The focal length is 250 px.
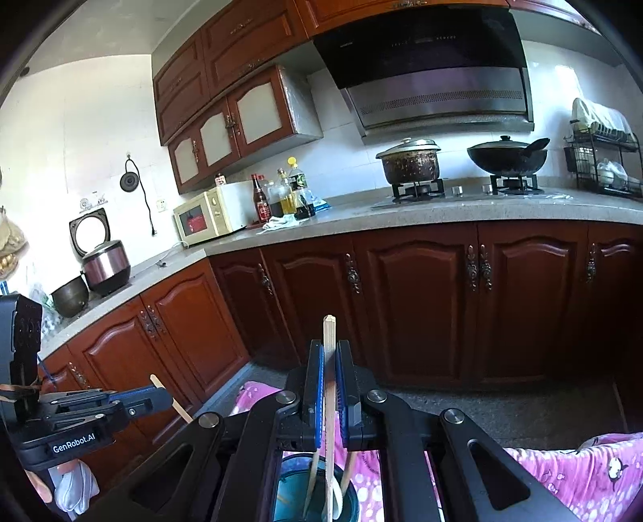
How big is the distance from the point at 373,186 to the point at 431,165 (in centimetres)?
49.8

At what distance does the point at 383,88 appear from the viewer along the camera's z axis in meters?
0.82

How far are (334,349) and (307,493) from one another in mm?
239

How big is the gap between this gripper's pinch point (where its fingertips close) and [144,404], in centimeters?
14.2

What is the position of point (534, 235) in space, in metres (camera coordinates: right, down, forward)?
(0.600, -0.144, 0.506)

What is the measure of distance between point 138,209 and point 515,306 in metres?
2.00

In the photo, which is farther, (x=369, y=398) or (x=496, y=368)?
(x=496, y=368)

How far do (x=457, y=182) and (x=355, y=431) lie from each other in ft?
4.10

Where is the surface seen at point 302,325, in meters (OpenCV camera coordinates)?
(-0.094, 0.178, 1.088)

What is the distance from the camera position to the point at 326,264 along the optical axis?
0.88m

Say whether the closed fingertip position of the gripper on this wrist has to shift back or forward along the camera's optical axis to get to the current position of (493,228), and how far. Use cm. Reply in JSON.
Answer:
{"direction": "forward", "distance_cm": 43.7}

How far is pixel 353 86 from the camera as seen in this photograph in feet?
2.77

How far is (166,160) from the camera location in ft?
4.52

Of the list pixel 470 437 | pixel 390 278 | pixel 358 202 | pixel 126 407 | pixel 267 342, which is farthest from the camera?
pixel 267 342

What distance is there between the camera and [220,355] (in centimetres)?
124.1

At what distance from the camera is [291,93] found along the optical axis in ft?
3.08

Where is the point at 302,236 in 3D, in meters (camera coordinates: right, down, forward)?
(-0.075, -0.172, 0.858)

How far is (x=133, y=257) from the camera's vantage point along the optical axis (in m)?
1.22

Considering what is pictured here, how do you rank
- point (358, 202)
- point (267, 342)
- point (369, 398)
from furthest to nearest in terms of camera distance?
1. point (267, 342)
2. point (358, 202)
3. point (369, 398)

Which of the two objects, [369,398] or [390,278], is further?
[390,278]

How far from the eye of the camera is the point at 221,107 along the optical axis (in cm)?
105.7

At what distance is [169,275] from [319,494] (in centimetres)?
110.0

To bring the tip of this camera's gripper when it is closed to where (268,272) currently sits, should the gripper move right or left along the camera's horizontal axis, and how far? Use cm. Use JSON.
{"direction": "left", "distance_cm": 23.3}

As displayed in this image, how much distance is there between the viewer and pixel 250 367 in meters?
1.44

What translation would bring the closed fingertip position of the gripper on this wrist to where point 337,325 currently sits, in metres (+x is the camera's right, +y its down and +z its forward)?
(0.054, 0.122, 0.863)

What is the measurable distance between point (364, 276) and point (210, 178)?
1228 millimetres

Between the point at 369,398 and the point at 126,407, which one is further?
the point at 126,407
